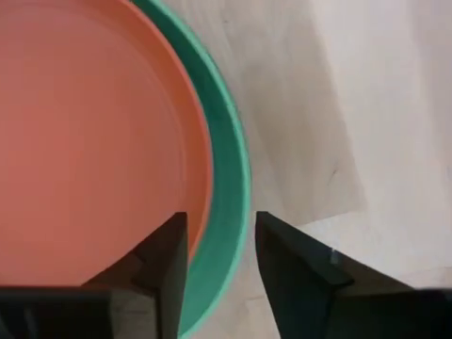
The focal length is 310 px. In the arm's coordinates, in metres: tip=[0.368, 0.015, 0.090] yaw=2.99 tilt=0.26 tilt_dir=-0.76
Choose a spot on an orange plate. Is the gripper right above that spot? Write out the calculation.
Orange plate: at (50, 156)
Where the gripper would land: (232, 186)
Gap right in the image ≈ -0.111 m
Gap up in the image ≈ 0.010 m
Image right, in the arm's axes = (cos(yaw), sin(yaw)) = (cos(2.99), sin(2.99)) = (-0.989, 0.151)
Image up, in the arm's axes = (-sin(yaw), cos(yaw)) = (-0.151, -0.989)
Move = gap right · image right + gap up · image up = -0.111 · (-0.989, 0.151) + 0.010 · (-0.151, -0.989) = (0.108, -0.027) m
Goal = tip + move = (0.368, 0.015) + (0.108, -0.027) = (0.476, -0.012) m
Distance to move = √(0.108² + (-0.027)²) = 0.111 m
Lined up (within 0.02 m)? 0.111 ≥ 0.02, so no
